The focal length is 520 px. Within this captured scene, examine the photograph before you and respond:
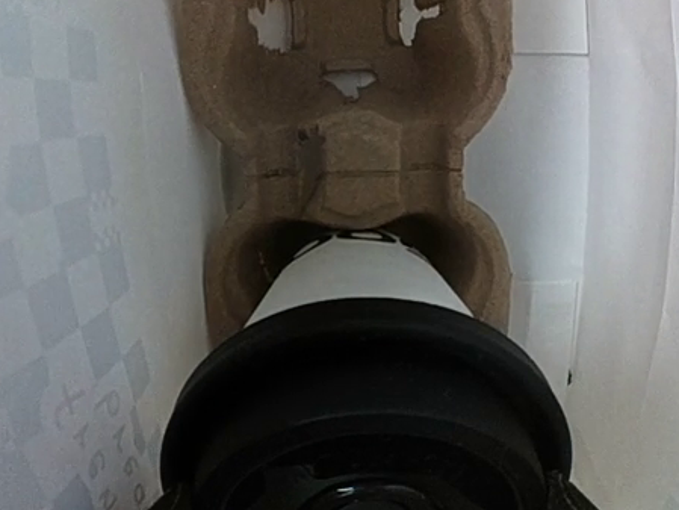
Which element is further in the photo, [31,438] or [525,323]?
[525,323]

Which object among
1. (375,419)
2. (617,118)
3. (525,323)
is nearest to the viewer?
(375,419)

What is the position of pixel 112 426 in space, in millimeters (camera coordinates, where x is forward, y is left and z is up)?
(114, 56, -42)

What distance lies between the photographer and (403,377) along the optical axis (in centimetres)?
8.0

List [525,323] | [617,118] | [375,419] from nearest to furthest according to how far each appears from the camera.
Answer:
[375,419], [617,118], [525,323]

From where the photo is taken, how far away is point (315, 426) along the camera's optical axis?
0.074 meters

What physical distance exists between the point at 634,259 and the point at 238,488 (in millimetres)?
198

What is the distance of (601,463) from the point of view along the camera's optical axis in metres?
0.233

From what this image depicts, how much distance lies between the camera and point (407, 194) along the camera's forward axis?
0.533 feet

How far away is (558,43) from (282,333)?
0.172 meters

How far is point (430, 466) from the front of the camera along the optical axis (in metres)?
0.077

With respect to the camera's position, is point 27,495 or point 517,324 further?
point 517,324

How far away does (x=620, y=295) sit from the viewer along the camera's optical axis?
210 mm

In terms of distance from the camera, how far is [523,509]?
0.081 metres

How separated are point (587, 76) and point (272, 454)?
0.622 feet

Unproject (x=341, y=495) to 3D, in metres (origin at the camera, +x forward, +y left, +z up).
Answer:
(0.078, 0.000, -0.039)

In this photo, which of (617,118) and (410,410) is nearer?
(410,410)

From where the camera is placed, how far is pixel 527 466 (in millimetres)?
77

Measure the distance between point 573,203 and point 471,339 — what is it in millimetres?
145

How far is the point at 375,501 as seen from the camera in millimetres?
79

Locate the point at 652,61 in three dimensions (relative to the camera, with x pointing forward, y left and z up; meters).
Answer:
(0.183, -0.133, 0.083)

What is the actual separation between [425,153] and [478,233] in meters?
0.031
